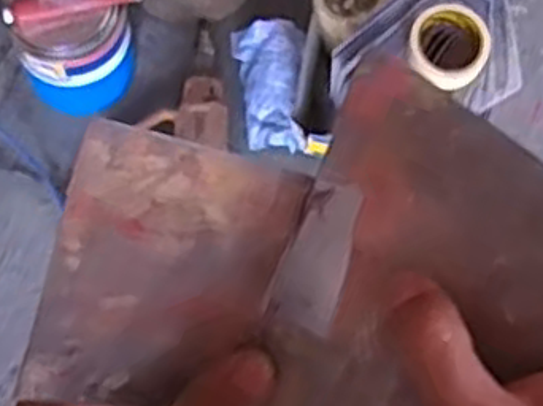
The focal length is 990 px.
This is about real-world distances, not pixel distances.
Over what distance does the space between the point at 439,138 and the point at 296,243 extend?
0.063 meters

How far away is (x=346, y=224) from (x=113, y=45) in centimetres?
111.7

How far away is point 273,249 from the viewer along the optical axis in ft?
1.102

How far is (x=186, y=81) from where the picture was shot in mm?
1552

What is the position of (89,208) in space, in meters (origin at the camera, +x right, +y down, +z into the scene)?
(-0.052, 0.002, 0.287)

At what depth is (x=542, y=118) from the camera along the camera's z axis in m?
1.555

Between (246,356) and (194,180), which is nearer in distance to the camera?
(194,180)

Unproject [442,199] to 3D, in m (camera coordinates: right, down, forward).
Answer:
(0.054, -0.001, 0.312)

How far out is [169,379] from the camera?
1.138ft

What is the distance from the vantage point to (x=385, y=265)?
325mm

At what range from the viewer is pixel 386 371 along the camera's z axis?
0.330m

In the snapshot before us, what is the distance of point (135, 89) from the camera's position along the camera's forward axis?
1602 mm

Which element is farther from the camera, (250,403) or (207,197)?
(250,403)

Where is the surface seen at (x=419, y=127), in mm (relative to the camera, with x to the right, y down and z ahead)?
(47, -24, 309)

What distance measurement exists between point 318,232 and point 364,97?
5.0cm

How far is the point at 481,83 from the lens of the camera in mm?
1265

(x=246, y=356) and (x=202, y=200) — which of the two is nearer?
(x=202, y=200)

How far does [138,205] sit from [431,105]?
0.095 meters

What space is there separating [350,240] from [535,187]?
6.6 cm

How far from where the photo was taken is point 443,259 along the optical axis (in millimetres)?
316

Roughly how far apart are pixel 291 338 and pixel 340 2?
1.114 meters
